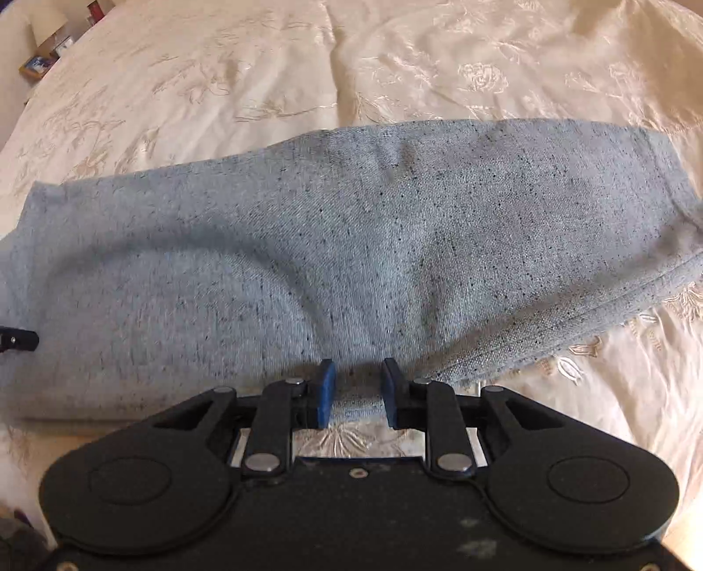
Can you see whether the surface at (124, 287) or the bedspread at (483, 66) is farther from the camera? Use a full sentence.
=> Out of the surface at (124, 287) and the bedspread at (483, 66), the one further from the camera is the bedspread at (483, 66).
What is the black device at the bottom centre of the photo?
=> A two-fingered robot gripper
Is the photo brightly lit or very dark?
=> Brightly lit
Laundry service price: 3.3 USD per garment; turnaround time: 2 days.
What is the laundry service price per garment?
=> The laundry service costs 3.3 USD per garment.
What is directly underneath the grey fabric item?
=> A shiny cream cloth with a floral pattern
